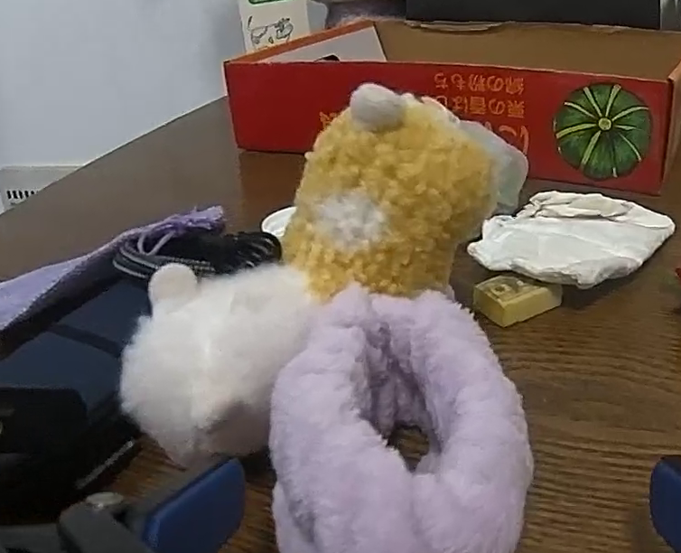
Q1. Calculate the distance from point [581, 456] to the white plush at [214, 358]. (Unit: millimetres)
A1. 113 mm

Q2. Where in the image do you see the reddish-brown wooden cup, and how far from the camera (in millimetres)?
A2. I'd need a view that shows the reddish-brown wooden cup, and this one doesn't.

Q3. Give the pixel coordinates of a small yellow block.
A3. [517, 299]

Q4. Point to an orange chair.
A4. There isn't an orange chair in this view.

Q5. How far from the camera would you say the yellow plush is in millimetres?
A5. 187 mm

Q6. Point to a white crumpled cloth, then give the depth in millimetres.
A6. [575, 235], 283 mm

